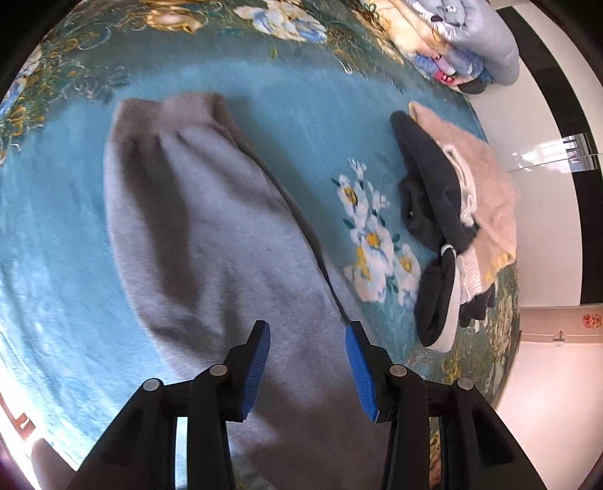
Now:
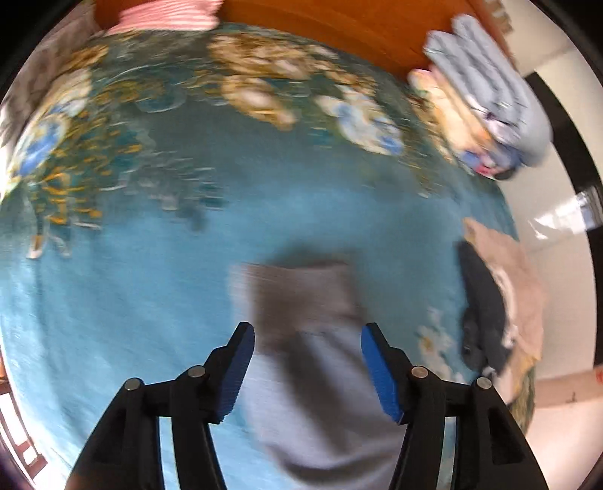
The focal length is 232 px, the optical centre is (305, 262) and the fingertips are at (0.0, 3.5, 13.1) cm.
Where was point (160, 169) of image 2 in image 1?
[87, 78]
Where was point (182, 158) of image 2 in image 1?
[104, 67]
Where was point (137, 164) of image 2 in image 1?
[72, 80]
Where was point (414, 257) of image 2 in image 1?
[328, 112]
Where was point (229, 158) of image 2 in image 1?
[140, 57]
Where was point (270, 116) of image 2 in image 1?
[183, 27]
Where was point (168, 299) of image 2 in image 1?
[79, 150]
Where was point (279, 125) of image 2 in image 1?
[191, 30]
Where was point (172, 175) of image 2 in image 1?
[95, 78]
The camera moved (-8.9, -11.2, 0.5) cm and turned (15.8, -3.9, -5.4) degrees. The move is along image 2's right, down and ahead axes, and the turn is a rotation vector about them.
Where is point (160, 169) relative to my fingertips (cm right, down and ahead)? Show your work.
Match in image 1: (87, 78)
Lens distortion: too large to triangulate
Depth by eye ≈ 16.8 cm
Right of the camera ≈ -13.2 cm
Down from the camera ≈ -8.5 cm
Offset = (right, down, depth) − fingertips = (-13.2, -8.5, 16.8) − (0.0, 3.5, 13.1) = (-13.2, -12.0, 3.7) cm
Between the fingers? no
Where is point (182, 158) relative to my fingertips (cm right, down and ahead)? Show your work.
Match in image 1: (104, 67)
Lens distortion: too large to triangulate
Depth by eye ≈ 18.2 cm
Right of the camera ≈ -11.7 cm
Down from the camera ≈ -9.9 cm
Offset = (right, down, depth) − fingertips = (-11.7, -9.9, 18.2) − (0.0, 3.5, 13.1) = (-11.7, -13.4, 5.1) cm
Between the fingers? no
